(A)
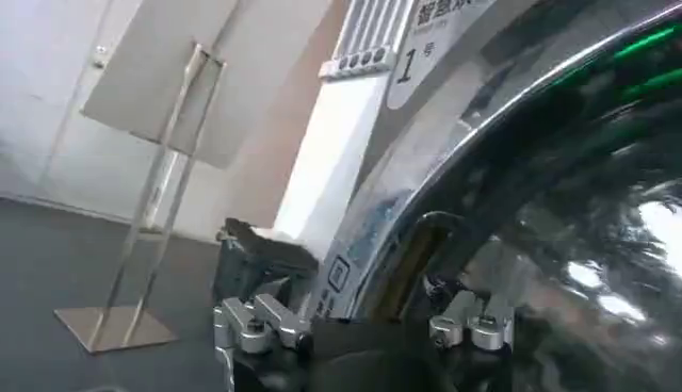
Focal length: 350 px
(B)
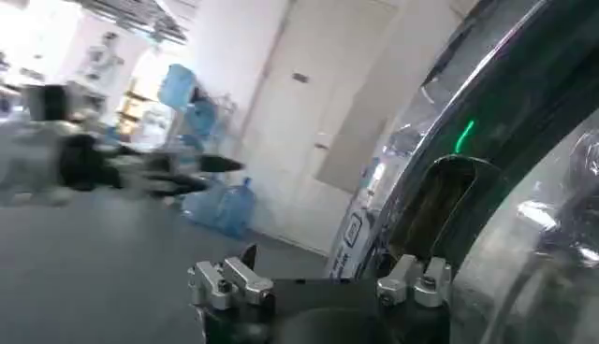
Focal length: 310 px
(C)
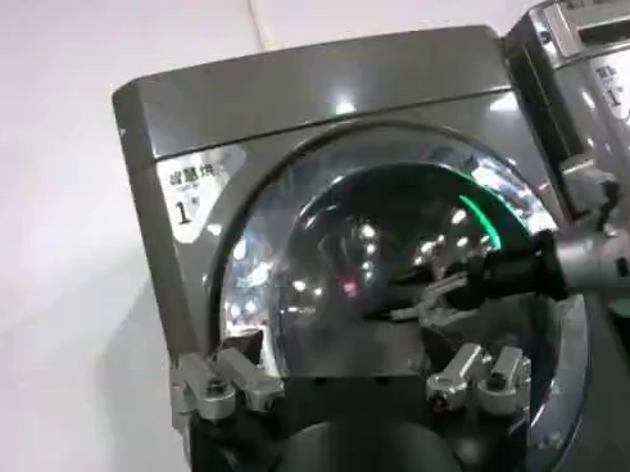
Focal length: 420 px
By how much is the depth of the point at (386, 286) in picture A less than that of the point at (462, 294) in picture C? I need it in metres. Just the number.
0.166
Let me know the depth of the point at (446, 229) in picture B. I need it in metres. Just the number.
0.223
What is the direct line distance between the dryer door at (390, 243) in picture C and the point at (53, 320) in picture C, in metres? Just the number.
1.010
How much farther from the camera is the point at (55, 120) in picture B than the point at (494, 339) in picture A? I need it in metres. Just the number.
0.184
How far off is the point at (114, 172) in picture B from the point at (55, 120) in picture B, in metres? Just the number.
0.088
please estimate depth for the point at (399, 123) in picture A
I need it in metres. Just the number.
0.289
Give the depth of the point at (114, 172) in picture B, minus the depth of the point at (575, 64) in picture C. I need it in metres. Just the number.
-0.457
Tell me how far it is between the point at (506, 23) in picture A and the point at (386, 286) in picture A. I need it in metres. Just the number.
0.182
